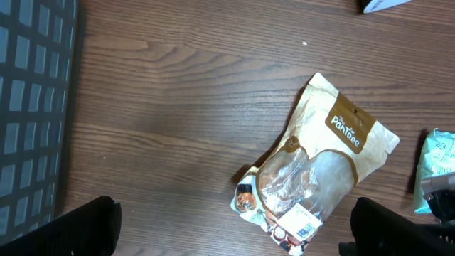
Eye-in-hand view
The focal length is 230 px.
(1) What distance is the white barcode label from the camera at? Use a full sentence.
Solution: The z-distance from the camera to the white barcode label is 31 cm.
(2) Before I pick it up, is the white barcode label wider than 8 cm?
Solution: no
